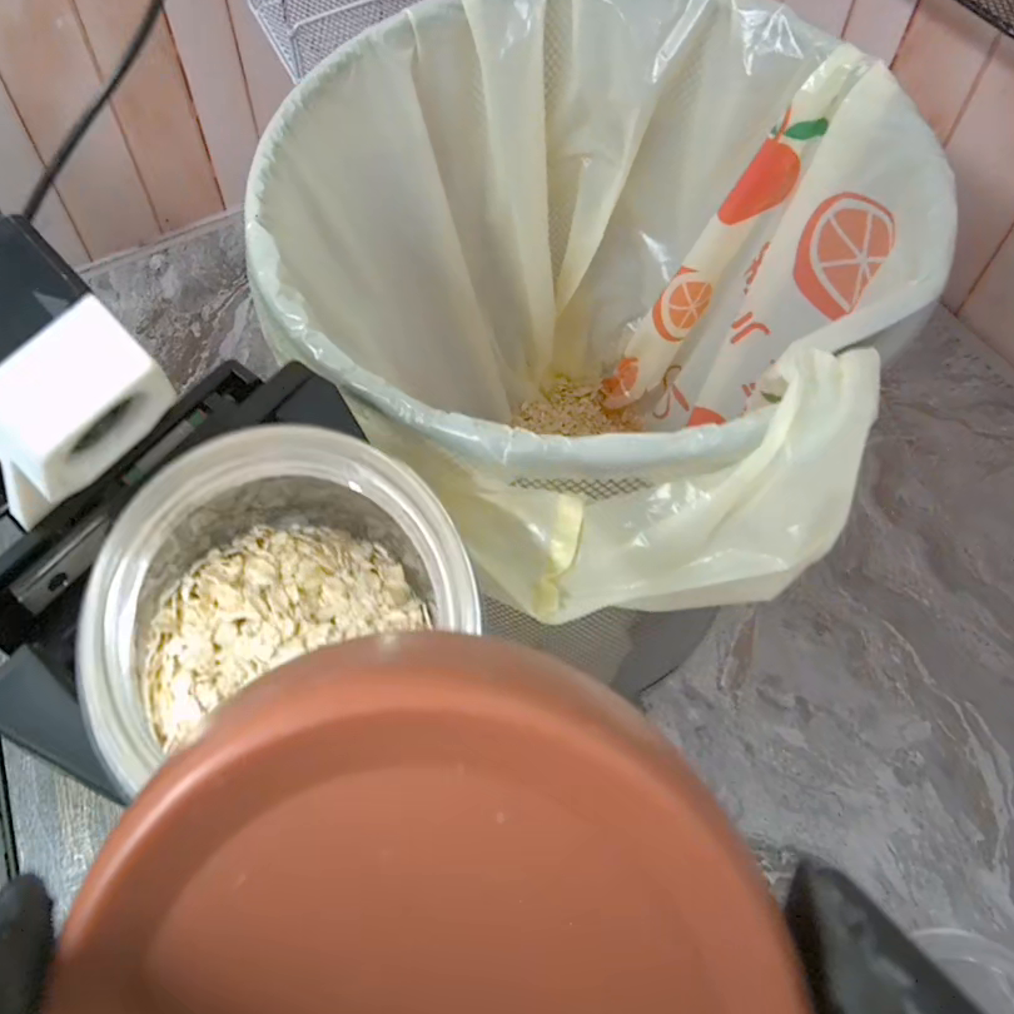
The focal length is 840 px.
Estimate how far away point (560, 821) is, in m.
0.080
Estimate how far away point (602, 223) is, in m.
0.466
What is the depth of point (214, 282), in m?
0.708
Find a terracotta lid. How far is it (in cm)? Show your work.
Position in the image: (426, 968)
Edges: (68, 919), (779, 919)
Span in pixels = 779 - 68 = 711 px
Physical span ≈ 6.8 cm
Depth = focal length · physical span / span in pixels = 840 · 6.8 / 711 = 8.0 cm
